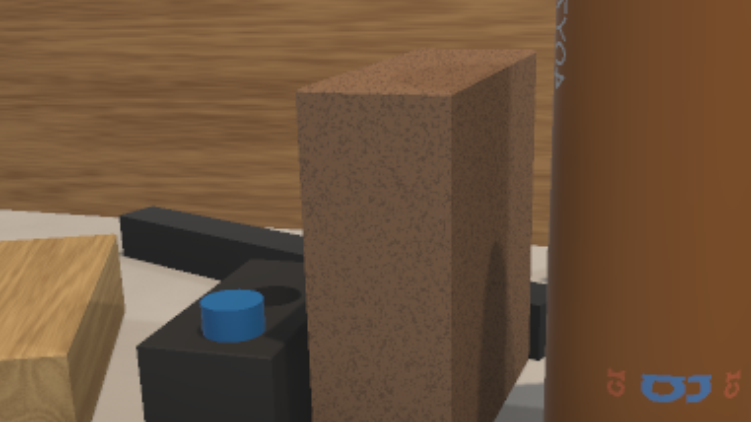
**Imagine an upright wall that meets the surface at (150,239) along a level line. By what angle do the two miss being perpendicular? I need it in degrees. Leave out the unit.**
90

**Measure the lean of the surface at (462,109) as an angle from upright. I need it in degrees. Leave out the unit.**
0

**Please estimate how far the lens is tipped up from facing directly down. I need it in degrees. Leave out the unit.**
75

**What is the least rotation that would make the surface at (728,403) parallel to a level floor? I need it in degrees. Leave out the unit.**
90

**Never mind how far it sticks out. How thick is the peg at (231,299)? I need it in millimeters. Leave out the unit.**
16

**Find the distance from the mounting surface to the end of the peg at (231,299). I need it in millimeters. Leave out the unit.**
9

